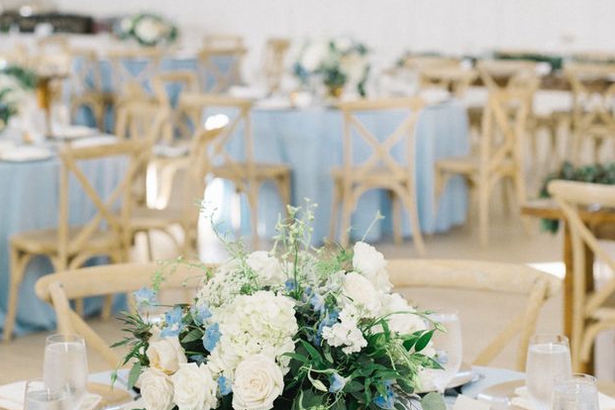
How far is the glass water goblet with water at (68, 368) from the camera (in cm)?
196.7
